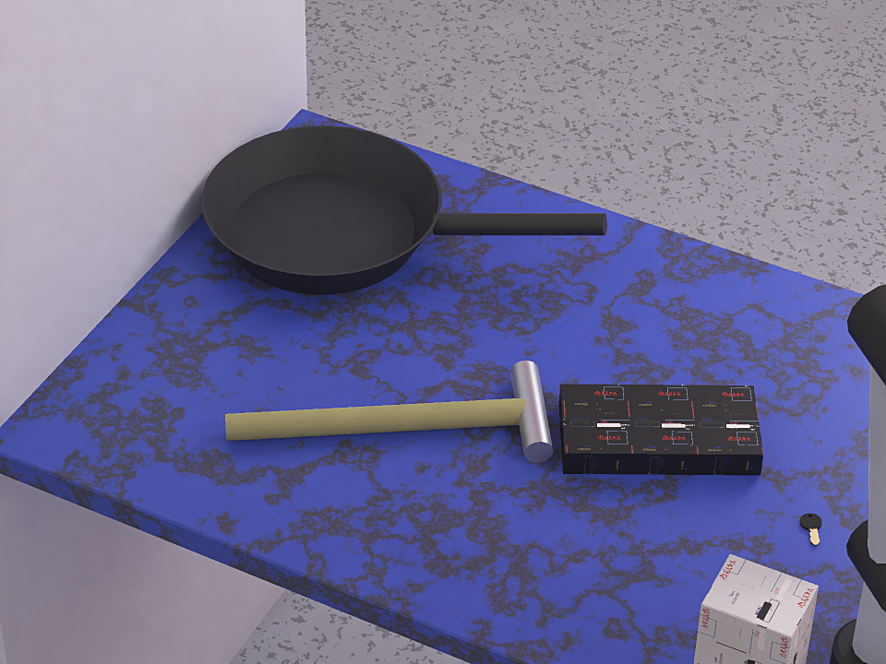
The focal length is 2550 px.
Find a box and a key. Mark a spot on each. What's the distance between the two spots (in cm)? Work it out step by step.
Box: pixel (660, 430), depth ~ 233.0 cm
Key: pixel (811, 526), depth ~ 227.7 cm
Gap across the image ~ 15.5 cm
Depth gap = 233.0 - 227.7 = 5.3 cm
Total distance = sqrt(gap across the image**2 + depth gap**2) = sqrt(15.5**2 + 5.3**2) = 16.4 cm
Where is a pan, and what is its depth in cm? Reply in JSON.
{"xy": [343, 209], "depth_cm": 259.9}
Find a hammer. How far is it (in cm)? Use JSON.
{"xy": [413, 417], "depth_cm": 234.6}
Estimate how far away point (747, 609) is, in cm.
202.5
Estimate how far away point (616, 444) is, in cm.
231.6
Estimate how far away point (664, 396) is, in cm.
236.4
